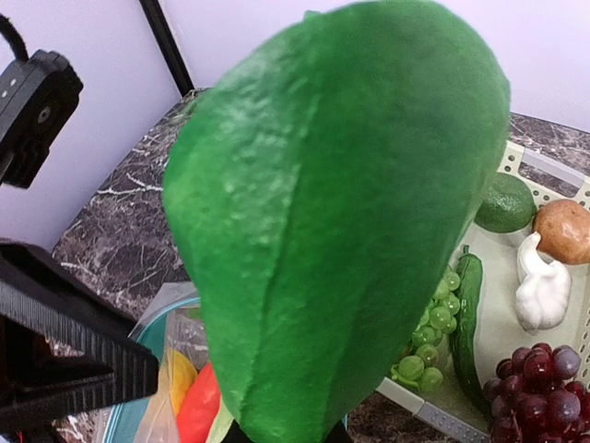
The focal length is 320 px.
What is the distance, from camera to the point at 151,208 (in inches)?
18.19

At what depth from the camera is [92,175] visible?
1.847 feet

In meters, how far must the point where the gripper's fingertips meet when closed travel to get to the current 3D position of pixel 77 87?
0.14

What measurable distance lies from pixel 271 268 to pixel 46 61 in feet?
0.37

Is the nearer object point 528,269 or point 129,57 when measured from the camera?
point 528,269

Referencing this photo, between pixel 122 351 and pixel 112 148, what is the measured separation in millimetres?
639

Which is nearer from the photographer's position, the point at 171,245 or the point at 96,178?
the point at 171,245

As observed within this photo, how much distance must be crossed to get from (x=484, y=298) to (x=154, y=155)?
570mm

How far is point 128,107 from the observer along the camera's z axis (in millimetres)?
617

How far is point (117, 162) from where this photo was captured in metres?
0.62

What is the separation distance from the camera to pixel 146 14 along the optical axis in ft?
1.89

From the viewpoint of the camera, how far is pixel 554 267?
23.1 cm

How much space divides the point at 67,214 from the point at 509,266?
0.71 meters

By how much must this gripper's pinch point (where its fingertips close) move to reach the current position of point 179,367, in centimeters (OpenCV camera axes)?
(-9.3, 7.4, 15.0)

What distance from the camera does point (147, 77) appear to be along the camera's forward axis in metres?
0.64

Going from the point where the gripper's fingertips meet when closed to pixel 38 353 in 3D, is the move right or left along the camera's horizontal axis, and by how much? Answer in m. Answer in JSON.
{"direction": "left", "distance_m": 0.106}

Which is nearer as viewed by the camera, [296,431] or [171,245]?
[296,431]

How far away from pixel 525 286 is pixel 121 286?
0.47 metres

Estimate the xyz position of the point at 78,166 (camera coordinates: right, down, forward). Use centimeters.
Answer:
(-41.1, -11.0, 52.7)

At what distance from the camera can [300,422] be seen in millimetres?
62

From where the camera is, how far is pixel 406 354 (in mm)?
217

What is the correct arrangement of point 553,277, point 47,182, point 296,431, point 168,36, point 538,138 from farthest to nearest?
point 168,36 > point 47,182 > point 538,138 > point 553,277 > point 296,431

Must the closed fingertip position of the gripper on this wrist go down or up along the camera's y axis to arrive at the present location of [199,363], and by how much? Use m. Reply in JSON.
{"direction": "down", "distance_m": 0.075}

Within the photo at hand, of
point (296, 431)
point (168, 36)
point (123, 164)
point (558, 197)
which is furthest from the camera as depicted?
point (168, 36)

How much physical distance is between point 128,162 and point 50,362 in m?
0.54

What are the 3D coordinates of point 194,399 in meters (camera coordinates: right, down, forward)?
(-0.075, 0.144, 0.223)

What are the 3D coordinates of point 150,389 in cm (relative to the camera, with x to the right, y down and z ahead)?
(-4.6, 5.7, 9.1)
